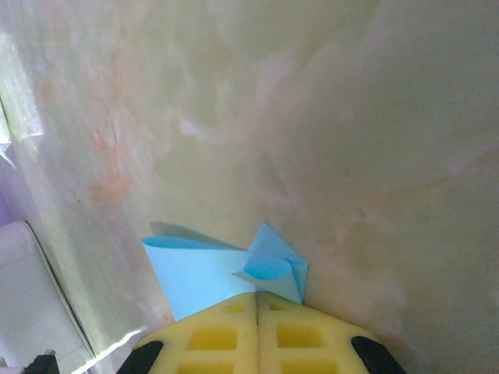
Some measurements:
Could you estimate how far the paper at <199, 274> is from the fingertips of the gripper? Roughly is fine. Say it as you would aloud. Three centimetres.
